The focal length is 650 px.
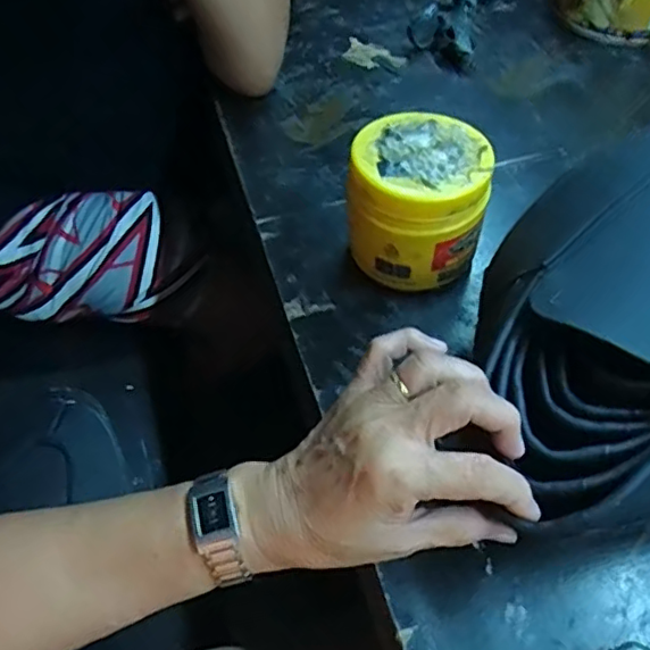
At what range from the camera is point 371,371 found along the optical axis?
0.333 m

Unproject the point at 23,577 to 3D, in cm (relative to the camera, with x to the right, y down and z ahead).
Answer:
(-14.6, 12.2, 31.4)

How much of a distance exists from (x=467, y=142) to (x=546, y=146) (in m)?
0.167

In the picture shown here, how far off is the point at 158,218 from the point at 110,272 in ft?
0.243

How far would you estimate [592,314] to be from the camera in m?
0.325

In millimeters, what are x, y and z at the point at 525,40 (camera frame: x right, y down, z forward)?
(194, -275, 628)

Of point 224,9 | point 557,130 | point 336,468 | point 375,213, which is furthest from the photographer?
point 557,130

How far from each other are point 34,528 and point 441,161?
311 mm

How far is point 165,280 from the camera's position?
0.681 meters

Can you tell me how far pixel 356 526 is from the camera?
29.8 centimetres

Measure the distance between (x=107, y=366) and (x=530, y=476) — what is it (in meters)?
0.496

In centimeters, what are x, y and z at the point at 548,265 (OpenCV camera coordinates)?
(12.2, -3.3, 35.6)

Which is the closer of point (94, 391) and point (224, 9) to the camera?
point (224, 9)

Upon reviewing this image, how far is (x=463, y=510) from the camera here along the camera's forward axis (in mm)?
318

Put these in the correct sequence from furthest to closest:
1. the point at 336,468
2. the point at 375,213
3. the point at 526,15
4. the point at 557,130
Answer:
the point at 526,15 > the point at 557,130 > the point at 375,213 > the point at 336,468

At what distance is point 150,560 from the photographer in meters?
0.320

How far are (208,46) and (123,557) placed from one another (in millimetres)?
399

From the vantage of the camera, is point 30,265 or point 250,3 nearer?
point 250,3

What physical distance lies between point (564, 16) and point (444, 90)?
0.166m

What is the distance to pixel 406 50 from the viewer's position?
0.626m

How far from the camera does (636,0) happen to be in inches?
22.68

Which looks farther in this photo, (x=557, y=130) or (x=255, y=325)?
(x=255, y=325)

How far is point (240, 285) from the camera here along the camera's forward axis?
702 mm
